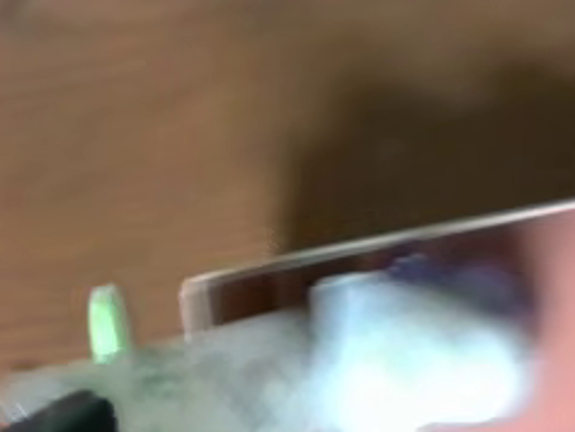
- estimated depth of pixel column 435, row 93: 0.39 m
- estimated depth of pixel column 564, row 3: 0.36 m
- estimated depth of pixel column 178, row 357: 0.27 m
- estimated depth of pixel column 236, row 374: 0.28 m
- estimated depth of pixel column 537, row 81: 0.37 m
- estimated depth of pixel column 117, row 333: 0.46 m
